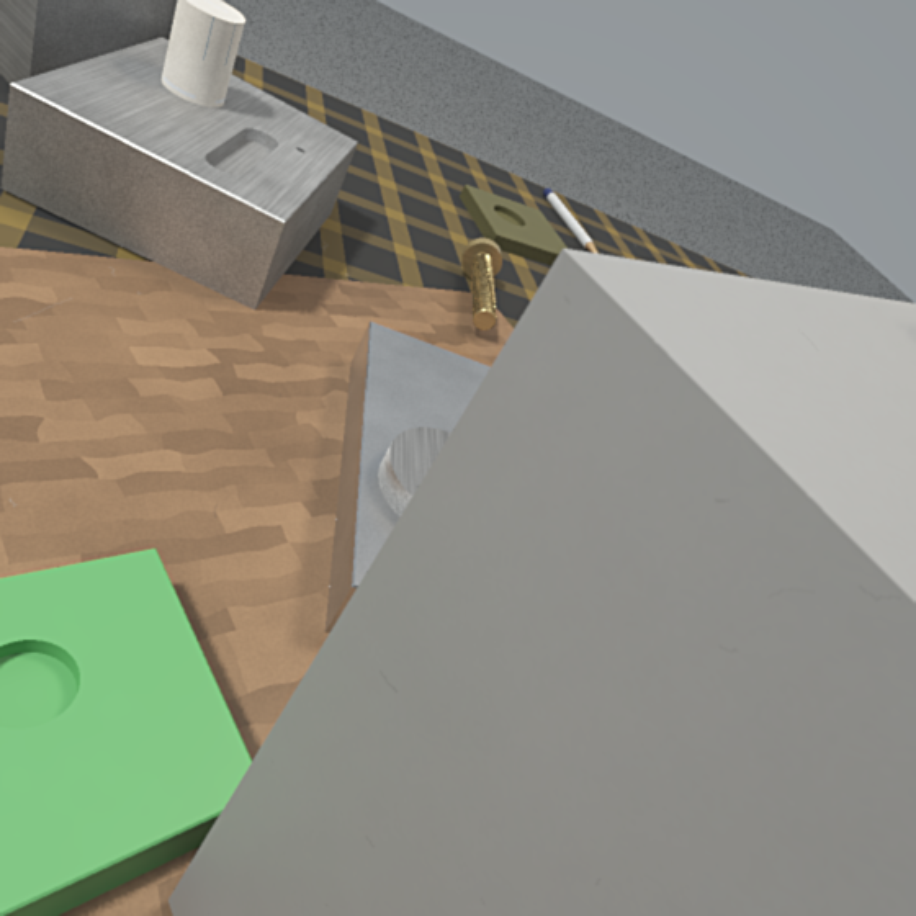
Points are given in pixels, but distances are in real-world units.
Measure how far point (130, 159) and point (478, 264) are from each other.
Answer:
7.4 in
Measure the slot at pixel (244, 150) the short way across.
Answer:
0.6 in
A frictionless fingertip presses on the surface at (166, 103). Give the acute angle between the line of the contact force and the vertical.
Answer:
0 degrees
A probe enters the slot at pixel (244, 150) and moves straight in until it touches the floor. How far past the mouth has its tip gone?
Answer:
0.2 in
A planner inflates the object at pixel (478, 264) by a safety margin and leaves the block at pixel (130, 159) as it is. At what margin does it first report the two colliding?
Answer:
3.0 in
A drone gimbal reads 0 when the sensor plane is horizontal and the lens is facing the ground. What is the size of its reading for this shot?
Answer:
55 degrees
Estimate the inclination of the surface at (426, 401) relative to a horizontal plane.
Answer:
0 degrees
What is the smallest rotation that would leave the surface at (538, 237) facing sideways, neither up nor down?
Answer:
89 degrees
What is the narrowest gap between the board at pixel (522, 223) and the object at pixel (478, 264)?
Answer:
2.1 in
